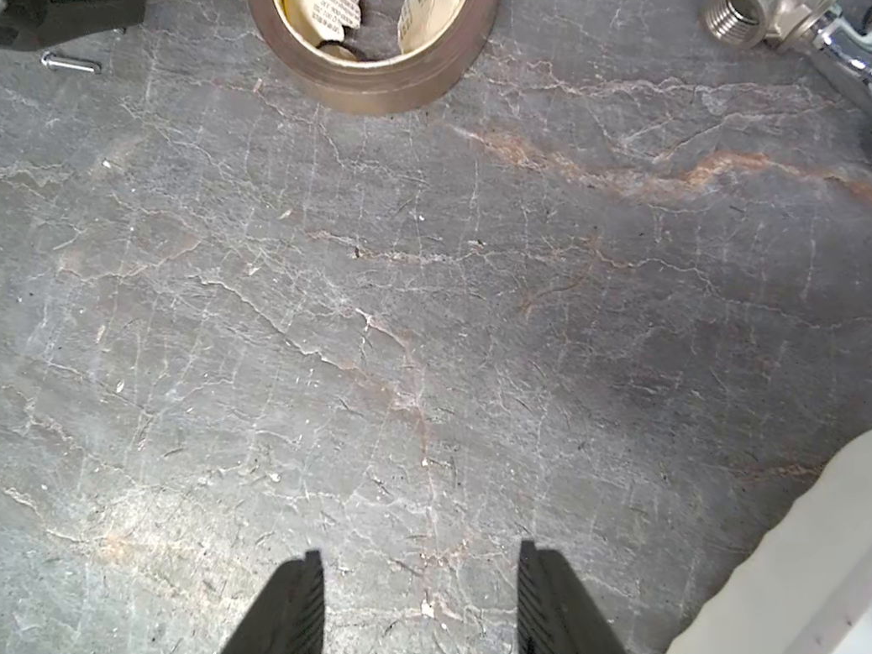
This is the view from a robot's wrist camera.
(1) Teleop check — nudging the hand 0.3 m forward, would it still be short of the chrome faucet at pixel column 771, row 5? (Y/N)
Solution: N.
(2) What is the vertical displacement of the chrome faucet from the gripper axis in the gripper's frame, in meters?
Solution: 0.080 m up.
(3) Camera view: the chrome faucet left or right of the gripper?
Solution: Right.
